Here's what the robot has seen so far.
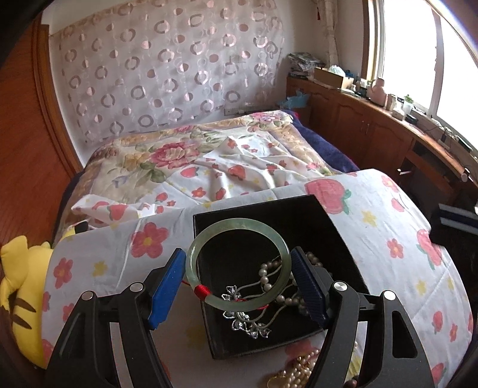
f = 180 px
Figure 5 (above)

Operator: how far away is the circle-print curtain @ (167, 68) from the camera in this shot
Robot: 1295 mm
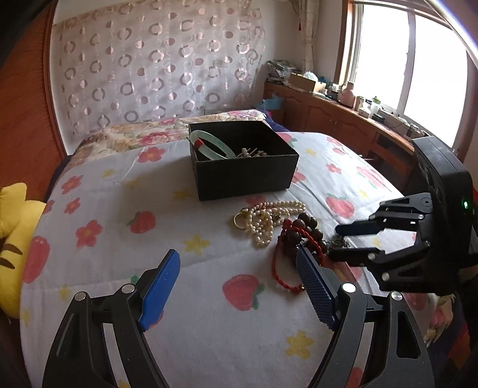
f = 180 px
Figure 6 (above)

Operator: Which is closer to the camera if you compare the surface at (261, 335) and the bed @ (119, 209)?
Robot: the surface at (261, 335)
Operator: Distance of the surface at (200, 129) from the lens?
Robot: 275 mm
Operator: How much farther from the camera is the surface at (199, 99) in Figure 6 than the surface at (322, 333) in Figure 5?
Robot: 1662 mm
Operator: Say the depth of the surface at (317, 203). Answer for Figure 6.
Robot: 240 mm
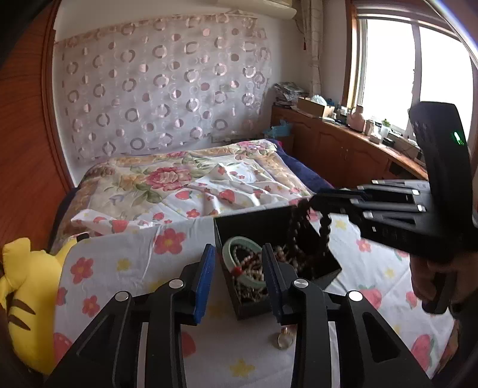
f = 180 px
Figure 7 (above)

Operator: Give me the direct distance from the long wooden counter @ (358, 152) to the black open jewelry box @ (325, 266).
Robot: 1337 mm
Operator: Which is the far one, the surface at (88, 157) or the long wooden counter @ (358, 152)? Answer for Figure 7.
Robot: the surface at (88, 157)
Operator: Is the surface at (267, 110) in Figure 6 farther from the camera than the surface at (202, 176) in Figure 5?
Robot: yes
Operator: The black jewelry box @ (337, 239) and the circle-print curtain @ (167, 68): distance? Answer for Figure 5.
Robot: 1889 mm
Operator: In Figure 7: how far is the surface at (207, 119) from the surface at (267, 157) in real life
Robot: 1044 mm
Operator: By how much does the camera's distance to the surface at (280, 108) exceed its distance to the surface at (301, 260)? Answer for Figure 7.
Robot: 1677 mm
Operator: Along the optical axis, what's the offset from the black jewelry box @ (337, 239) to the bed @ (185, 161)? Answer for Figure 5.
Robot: 678 mm
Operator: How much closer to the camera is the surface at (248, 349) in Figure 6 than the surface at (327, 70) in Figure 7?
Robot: 1387 mm
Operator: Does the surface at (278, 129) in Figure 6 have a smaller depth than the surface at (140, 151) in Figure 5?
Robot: no
